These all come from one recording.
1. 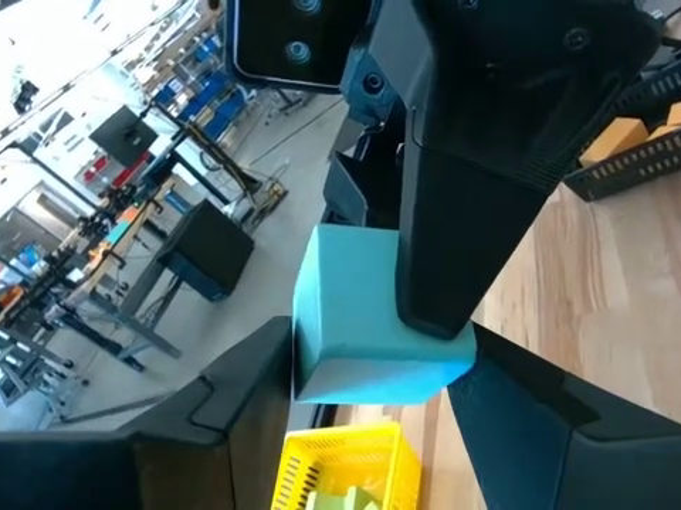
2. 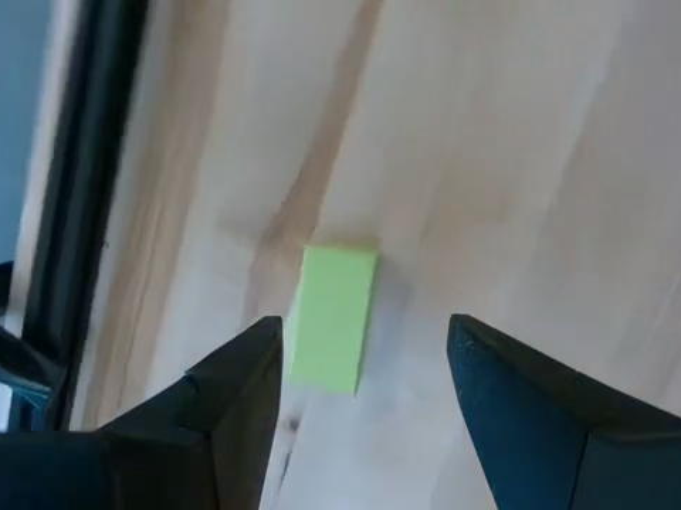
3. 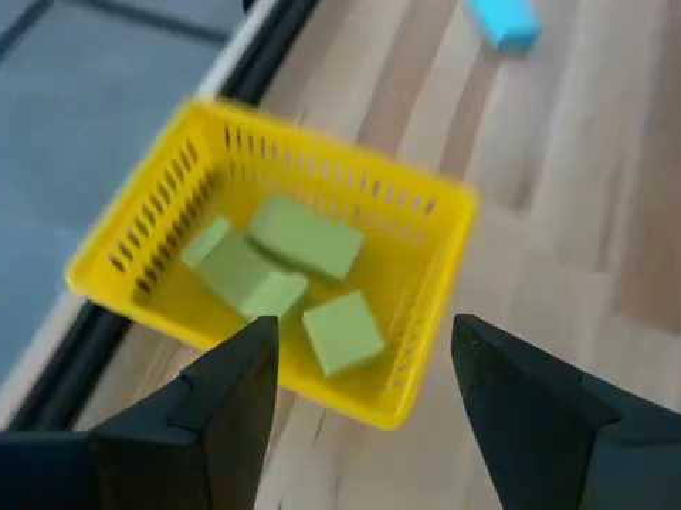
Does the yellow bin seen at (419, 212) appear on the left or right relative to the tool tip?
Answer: right
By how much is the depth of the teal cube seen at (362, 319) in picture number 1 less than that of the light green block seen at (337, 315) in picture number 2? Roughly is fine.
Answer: 12 cm
